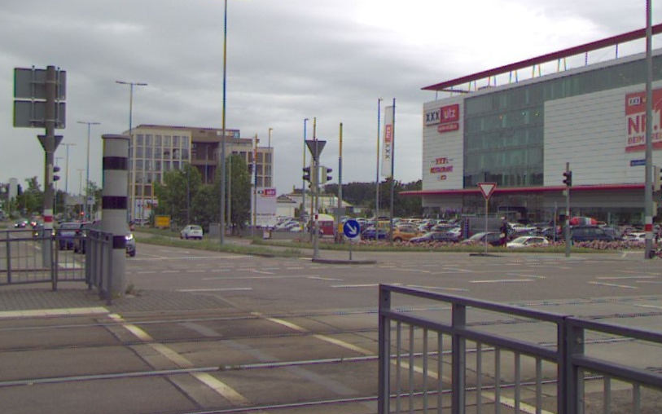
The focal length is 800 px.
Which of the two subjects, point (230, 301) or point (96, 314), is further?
point (230, 301)

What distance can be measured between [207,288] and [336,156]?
5418 cm

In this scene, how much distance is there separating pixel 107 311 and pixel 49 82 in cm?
1742

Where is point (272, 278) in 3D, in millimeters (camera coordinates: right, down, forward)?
(-1183, 1332, 15810)

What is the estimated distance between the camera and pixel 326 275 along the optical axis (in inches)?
660

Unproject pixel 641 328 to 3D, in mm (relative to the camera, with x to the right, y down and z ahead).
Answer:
(3436, 1293, 9253)

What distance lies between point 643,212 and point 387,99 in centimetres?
3355

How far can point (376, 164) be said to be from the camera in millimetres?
61258

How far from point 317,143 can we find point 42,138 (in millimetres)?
9495

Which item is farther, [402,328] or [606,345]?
[402,328]

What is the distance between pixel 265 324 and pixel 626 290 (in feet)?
22.3

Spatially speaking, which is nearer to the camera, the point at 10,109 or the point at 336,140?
the point at 10,109

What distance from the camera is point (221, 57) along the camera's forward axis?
39.2 m

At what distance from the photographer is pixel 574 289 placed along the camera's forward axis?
44.3ft

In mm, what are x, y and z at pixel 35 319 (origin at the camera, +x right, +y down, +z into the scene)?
(-3547, 1287, 9417)

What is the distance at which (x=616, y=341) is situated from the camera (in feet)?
27.7

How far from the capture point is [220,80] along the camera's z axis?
39.2 metres

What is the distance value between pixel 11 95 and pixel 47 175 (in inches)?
110

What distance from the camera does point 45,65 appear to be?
25189mm

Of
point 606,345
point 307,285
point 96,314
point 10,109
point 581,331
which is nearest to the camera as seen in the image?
point 606,345

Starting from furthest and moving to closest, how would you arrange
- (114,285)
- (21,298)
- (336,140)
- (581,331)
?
(336,140)
(114,285)
(21,298)
(581,331)

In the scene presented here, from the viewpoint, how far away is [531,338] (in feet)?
28.5

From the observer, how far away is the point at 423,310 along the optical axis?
34.6ft
